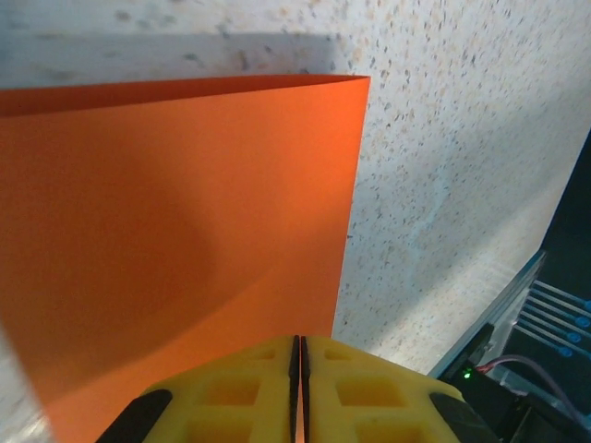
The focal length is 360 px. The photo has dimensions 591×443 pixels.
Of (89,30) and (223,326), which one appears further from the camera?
(223,326)

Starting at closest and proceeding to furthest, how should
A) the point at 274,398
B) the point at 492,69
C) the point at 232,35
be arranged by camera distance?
the point at 274,398 < the point at 232,35 < the point at 492,69

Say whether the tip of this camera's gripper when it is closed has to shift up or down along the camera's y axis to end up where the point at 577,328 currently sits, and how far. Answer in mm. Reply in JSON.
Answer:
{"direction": "down", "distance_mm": 148}

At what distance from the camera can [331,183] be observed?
10.9cm

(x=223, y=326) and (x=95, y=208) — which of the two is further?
(x=223, y=326)

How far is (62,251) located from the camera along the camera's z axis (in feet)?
0.22

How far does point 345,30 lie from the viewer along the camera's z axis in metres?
0.11

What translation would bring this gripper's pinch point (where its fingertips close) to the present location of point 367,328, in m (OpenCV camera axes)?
(0.041, 0.028, 0.114)

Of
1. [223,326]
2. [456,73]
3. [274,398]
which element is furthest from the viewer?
[456,73]

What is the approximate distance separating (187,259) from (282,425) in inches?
1.77

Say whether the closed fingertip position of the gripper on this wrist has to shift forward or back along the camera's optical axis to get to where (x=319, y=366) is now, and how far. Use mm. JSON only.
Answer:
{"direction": "back", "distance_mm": 22}

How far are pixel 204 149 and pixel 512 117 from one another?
240mm

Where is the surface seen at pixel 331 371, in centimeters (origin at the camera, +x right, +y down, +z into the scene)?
(0.7, 2.9, 7.0)

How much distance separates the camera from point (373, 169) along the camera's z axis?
148mm

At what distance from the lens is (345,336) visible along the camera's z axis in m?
0.19

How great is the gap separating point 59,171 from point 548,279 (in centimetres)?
73.8

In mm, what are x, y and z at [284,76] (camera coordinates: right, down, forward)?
(-3, -39, 97)

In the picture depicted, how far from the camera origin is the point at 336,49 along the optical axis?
108mm

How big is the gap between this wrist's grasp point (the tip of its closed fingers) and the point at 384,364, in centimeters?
2.7

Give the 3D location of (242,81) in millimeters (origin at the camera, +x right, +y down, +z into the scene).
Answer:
(-13, -33, 86)

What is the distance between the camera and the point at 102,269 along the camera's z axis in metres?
0.07

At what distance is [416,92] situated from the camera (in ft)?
0.48

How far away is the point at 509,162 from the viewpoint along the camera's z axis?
0.892 ft

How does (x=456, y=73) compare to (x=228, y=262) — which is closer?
(x=228, y=262)

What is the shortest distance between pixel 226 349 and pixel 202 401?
0.155 ft

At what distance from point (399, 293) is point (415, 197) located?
6.6cm
